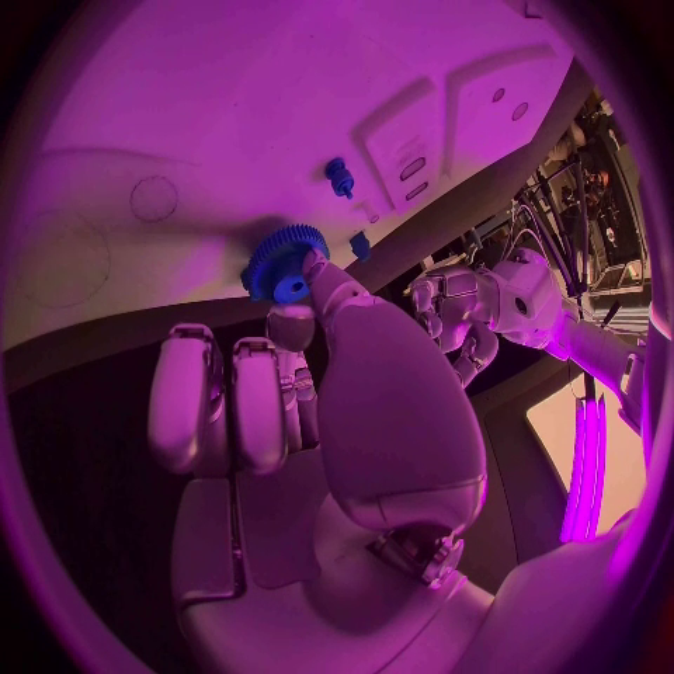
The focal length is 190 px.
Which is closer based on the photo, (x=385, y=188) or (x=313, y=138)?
(x=313, y=138)

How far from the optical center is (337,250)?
211 millimetres

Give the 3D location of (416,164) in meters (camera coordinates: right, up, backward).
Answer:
(0.065, 0.105, -0.113)

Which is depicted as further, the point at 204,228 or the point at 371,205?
the point at 371,205

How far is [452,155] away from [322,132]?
124 mm

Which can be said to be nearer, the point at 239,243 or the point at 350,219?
the point at 239,243

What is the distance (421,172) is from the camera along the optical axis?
123mm

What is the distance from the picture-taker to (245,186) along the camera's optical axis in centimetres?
8.1

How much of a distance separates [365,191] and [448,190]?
14.0 centimetres

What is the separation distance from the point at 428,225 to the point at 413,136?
0.756ft

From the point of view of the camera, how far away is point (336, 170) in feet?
0.314

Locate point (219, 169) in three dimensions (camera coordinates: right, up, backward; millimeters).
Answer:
(-51, 62, -65)

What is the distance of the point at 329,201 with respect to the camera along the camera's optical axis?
0.128 meters

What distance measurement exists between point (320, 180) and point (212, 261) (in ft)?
0.286

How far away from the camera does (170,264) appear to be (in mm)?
91

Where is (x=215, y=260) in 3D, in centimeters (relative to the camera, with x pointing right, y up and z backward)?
(-8.3, 4.4, -11.7)

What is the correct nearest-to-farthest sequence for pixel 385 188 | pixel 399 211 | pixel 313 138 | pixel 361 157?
pixel 313 138 → pixel 361 157 → pixel 385 188 → pixel 399 211

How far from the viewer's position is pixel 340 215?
0.152 meters

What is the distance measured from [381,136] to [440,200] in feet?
0.577

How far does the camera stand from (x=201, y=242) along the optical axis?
0.311ft

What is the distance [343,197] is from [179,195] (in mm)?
111

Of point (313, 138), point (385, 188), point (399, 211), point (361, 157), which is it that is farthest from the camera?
point (399, 211)

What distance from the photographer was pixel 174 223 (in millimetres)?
72
